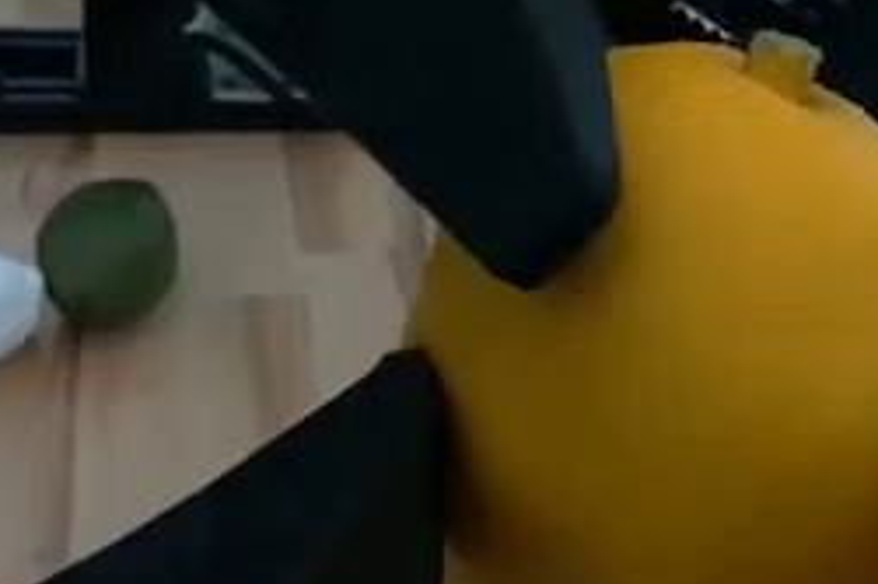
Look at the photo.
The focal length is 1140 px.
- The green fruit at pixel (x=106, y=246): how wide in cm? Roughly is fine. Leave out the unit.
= 5
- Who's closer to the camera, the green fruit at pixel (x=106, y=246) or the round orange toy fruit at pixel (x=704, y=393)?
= round orange toy fruit
